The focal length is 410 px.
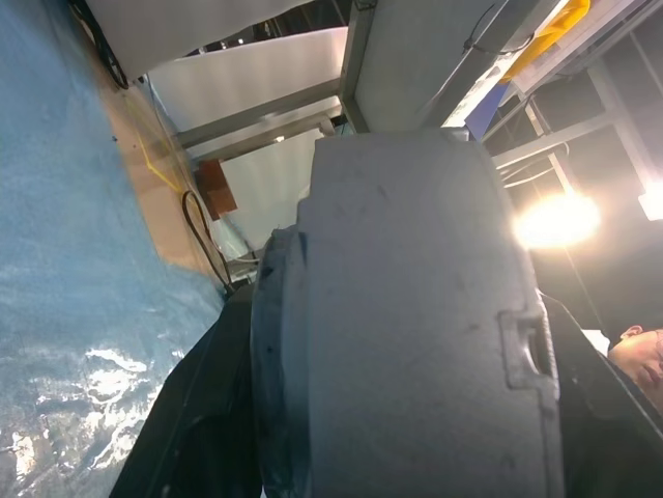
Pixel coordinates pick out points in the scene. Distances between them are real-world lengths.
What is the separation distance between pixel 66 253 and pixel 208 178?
0.70m

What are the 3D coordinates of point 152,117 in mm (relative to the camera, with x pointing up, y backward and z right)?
(254, -735, -336)

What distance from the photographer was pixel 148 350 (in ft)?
1.05

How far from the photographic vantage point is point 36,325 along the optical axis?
0.20 metres

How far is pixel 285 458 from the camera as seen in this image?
0.06 meters

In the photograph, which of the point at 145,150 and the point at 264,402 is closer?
the point at 264,402

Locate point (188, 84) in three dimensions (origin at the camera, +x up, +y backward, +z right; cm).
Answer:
(37.7, -88.0, -32.5)

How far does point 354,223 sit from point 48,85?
38.9 cm

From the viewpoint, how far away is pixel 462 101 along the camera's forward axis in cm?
50.6

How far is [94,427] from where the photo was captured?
0.21 meters

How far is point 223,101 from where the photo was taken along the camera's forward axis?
0.92 meters

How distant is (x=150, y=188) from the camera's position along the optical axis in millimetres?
527

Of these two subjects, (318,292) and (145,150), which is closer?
(318,292)

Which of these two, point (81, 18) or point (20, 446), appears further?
point (81, 18)

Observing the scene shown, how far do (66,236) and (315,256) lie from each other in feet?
0.88

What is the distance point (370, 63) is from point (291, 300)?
81.2 centimetres

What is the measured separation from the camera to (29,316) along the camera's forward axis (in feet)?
0.65

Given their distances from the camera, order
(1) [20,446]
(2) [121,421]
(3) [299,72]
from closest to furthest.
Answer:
(1) [20,446]
(2) [121,421]
(3) [299,72]

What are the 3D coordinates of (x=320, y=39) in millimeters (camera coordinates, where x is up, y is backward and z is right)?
(467, -867, -32)

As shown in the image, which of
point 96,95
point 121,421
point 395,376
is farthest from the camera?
point 96,95

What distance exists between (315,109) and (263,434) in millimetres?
994

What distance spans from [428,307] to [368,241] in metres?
0.01

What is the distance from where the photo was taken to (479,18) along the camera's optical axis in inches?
15.58
